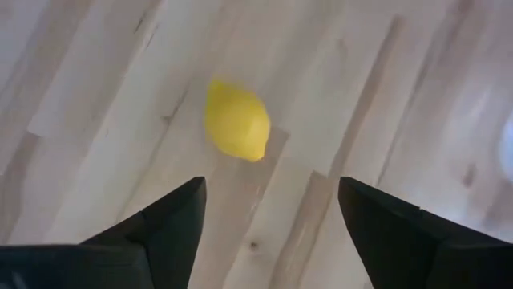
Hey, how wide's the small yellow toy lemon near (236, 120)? approximately 4.6 cm
